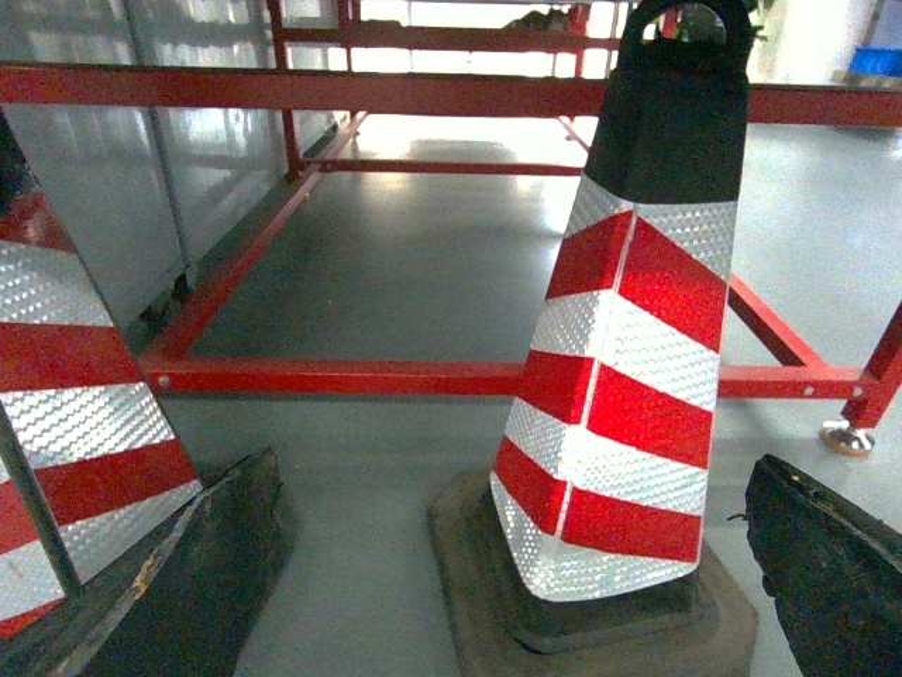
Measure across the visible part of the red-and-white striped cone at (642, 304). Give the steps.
Physical size: about 16.3 cm
Edges: (547, 294), (723, 313)
Size in pixels = sqrt((723 - 547)^2 + (313 - 294)^2) = 177 px
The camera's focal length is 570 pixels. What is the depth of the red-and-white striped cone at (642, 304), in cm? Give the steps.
Depth = focal length * physical size / size in pixels = 570 * 16.3 / 177 = 52.5 cm
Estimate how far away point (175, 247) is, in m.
1.262
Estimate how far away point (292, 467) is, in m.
0.903
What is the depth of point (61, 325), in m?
0.486
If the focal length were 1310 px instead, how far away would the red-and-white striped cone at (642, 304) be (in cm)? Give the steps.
Depth = focal length * physical size / size in pixels = 1310 * 16.3 / 177 = 120.6 cm
